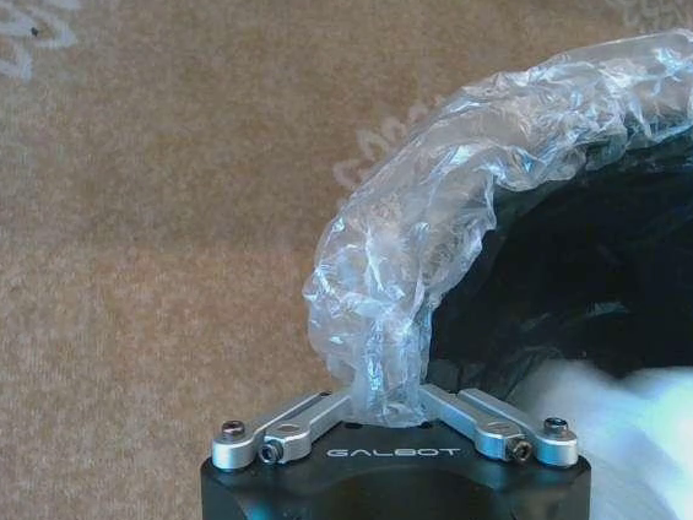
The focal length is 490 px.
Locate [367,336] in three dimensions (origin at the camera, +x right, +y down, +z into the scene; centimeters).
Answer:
(0.8, 2.8, 17.3)

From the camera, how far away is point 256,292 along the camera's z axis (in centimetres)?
49.4

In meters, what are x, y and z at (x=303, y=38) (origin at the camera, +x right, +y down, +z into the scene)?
(-0.053, -0.277, 0.609)

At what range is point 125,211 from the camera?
0.475 meters

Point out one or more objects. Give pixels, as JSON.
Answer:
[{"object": "clear plastic liner", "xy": [388, 287]}]

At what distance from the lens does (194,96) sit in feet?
1.758

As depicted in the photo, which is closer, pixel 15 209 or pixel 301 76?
pixel 15 209

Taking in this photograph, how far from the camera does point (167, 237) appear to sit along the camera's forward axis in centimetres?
48.0

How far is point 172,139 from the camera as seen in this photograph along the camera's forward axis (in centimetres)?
51.3

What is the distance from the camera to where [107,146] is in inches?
19.21

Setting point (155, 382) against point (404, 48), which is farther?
point (404, 48)

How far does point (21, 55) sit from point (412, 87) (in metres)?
0.442

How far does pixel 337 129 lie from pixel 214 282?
9.47 inches

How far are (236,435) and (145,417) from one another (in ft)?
1.089

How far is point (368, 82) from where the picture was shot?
622 millimetres

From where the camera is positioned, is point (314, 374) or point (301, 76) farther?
point (301, 76)

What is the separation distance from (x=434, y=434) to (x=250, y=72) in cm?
51.2

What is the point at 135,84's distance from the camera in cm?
51.8
